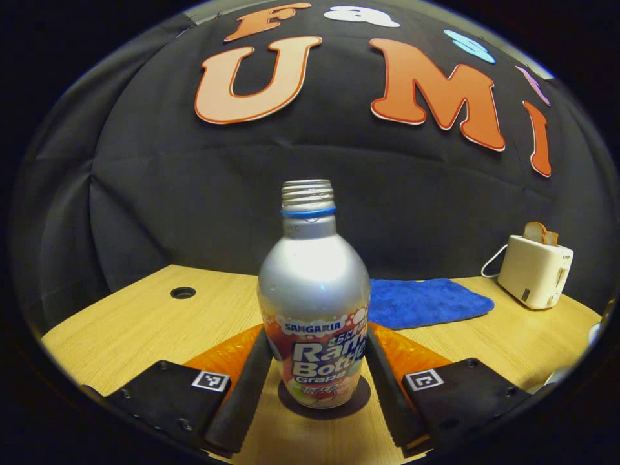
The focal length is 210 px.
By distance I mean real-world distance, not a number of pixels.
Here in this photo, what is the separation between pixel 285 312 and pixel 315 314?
14 mm

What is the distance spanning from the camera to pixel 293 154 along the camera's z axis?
14.13 inches

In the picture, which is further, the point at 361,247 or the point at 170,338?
the point at 361,247

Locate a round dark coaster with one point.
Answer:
[352, 403]

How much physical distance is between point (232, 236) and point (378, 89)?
463mm

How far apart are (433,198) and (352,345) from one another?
39.0 cm

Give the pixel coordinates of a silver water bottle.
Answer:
[314, 291]

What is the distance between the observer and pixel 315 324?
0.087 m

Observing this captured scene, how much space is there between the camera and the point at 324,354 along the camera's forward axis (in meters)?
0.092

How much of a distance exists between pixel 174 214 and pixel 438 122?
624mm

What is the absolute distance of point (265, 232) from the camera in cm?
40.3

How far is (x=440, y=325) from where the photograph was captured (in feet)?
0.779

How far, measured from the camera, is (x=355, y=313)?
9.3cm

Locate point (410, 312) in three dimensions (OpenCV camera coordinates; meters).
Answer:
(0.159, 0.144, 0.276)

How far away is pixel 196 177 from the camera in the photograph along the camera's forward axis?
375 mm

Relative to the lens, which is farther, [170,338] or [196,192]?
[196,192]

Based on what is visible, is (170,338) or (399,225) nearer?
(170,338)

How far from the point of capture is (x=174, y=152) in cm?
35.9

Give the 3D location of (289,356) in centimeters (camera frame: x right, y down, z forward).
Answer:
(-1.2, 8.0, 9.7)
